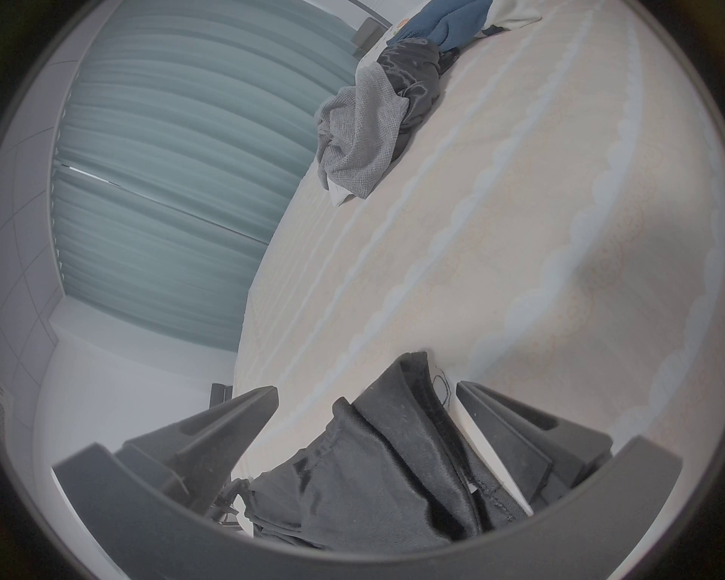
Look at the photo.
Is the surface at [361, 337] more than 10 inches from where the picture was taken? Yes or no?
No.

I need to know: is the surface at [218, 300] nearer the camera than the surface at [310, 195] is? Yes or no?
No.

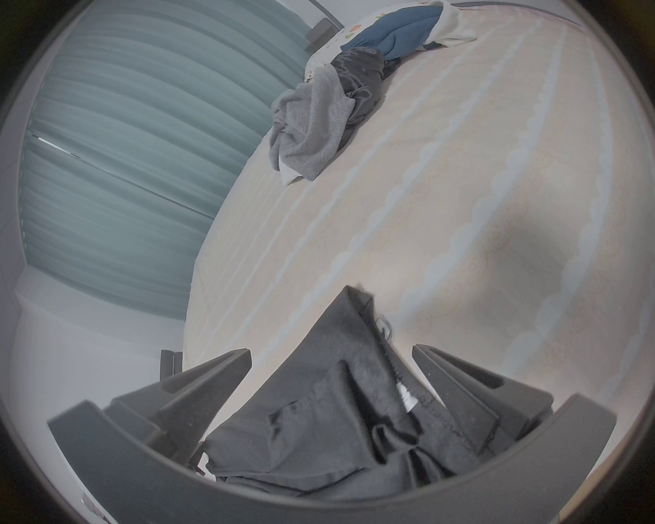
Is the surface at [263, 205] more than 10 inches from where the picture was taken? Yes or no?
Yes.

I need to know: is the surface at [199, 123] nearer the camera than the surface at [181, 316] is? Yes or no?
Yes.

